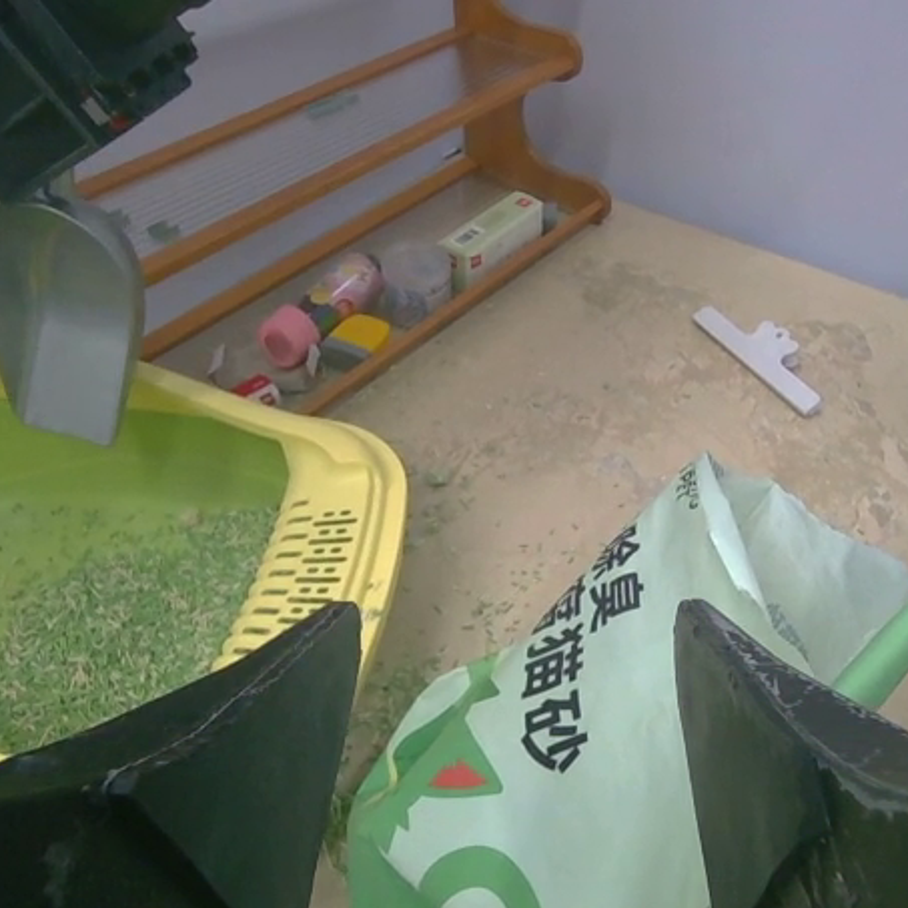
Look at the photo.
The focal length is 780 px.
(1) If this photo were printed on thin paper and viewed from the printed side, on which side would the litter box at x=199, y=449 be: right or left?
A. right B. left
Solution: B. left
(2) Pushing it away from the image centre, which direction does the litter box at x=199, y=449 go: left or right?
A. left B. right
Solution: A. left
